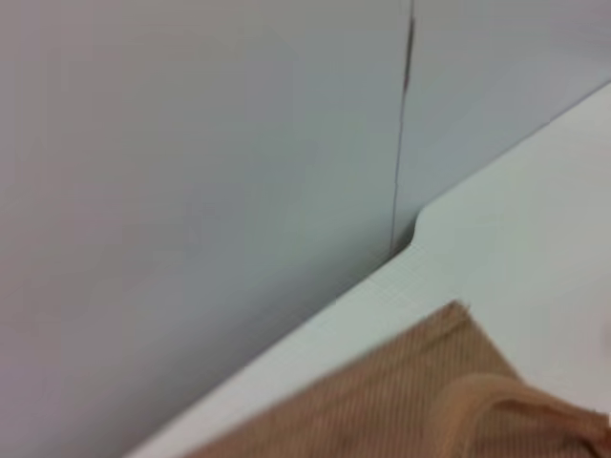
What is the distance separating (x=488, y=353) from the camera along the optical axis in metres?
0.348

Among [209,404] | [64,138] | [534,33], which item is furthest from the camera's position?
[534,33]

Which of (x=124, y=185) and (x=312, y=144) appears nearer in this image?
(x=124, y=185)

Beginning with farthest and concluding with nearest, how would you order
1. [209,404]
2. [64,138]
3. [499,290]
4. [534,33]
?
1. [534,33]
2. [499,290]
3. [209,404]
4. [64,138]

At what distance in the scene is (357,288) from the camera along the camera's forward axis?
15.99 inches

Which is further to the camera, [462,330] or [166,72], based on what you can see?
[462,330]

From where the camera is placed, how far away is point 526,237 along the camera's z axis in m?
0.436

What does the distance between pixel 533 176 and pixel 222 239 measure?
28.8cm

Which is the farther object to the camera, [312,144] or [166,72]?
[312,144]

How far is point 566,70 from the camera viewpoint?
532mm

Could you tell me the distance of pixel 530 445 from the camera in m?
0.296

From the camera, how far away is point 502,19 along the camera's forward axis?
1.414 ft

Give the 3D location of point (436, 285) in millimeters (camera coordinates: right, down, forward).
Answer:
(95, 37, 401)

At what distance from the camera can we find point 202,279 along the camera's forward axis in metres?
0.352

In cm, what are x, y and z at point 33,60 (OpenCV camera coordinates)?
(-10.6, -6.8, 23.4)

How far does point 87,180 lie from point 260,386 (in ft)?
0.506

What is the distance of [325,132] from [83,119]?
0.154 meters

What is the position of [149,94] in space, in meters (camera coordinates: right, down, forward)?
(-0.070, -0.064, 0.274)

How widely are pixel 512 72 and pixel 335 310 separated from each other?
0.248 m

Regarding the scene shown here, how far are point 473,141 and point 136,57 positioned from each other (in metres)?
0.310

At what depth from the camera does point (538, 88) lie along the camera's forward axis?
51.4 centimetres

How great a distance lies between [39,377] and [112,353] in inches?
1.55

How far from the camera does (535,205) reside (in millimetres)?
464
